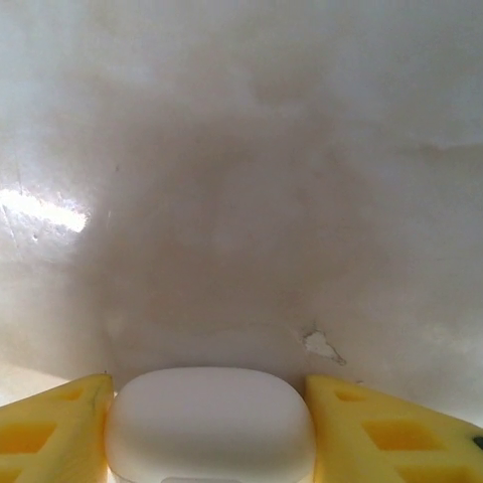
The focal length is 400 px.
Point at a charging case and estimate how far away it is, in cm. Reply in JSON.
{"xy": [210, 428], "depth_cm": 7.6}
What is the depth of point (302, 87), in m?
0.063
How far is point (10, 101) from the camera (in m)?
0.068
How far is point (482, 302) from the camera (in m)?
0.077
